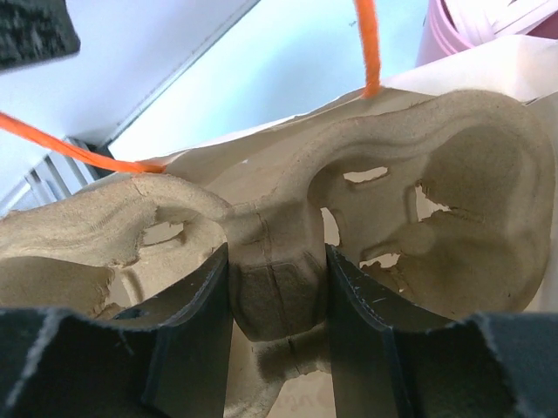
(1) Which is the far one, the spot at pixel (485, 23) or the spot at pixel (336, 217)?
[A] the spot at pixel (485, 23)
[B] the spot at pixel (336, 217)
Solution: [A]
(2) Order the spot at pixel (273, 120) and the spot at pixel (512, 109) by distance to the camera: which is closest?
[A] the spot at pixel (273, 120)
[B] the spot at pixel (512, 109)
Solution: [B]
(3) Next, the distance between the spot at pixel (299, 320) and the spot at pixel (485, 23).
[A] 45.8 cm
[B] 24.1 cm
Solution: [B]
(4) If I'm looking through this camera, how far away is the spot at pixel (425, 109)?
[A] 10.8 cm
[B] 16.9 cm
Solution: [A]
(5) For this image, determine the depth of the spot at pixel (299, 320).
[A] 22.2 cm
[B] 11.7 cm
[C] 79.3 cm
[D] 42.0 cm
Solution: [B]
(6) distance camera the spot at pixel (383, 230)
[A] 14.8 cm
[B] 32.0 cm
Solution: [A]
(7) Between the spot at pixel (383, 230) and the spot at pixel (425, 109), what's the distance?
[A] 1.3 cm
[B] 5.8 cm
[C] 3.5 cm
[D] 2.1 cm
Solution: [B]
